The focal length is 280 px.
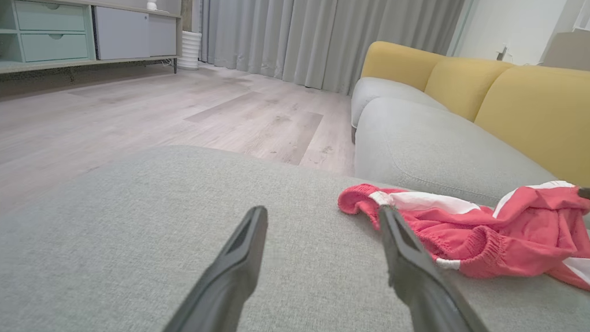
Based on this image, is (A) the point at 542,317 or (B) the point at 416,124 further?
(B) the point at 416,124

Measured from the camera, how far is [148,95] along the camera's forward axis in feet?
6.499

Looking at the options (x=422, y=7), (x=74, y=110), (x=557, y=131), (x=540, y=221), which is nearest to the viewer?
(x=540, y=221)

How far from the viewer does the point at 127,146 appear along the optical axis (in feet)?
4.113

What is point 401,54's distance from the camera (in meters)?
2.532

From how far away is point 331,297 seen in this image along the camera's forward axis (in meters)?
0.203

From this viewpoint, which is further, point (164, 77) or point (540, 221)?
point (164, 77)

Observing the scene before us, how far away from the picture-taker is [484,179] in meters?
0.600

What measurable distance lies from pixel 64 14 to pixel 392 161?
1.946 metres

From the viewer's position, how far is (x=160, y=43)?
246.8 centimetres

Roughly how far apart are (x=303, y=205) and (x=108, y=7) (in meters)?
2.207

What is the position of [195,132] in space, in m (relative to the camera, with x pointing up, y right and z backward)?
(0.171, -0.512, -1.531)

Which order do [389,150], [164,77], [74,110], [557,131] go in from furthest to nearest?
[164,77]
[74,110]
[557,131]
[389,150]

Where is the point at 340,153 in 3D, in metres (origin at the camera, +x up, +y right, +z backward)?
(0.069, 0.257, -1.602)

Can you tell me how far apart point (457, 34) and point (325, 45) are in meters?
1.452

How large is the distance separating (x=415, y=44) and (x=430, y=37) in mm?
176

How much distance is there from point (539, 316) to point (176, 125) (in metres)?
1.624

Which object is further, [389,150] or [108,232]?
[389,150]

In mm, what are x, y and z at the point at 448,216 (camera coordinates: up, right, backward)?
(-53, 162, -282)

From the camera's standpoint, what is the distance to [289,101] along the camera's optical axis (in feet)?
8.548

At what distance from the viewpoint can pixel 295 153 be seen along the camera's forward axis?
1.481 metres

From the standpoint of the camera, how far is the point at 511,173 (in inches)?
25.17

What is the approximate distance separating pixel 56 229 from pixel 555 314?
1.399 ft
